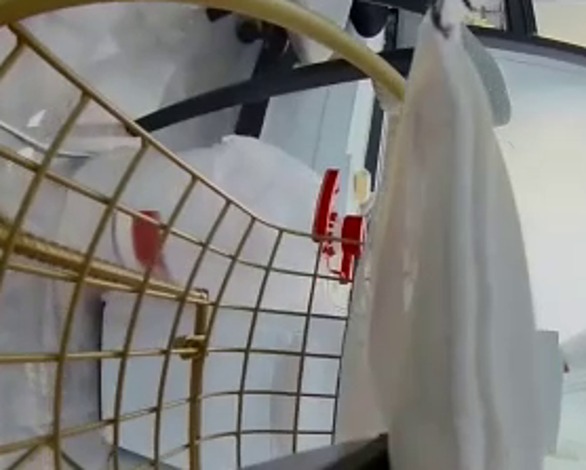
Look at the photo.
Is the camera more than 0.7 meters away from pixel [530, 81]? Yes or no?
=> Yes
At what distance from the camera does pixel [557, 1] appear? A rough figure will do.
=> That's 121 centimeters.
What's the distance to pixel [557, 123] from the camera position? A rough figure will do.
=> The camera is 101 centimeters from pixel [557, 123].
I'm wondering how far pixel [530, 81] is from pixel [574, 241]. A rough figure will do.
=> Close to 77 centimeters.
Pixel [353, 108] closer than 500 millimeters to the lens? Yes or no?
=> No
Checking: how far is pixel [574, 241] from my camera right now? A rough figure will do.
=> 86 centimeters.
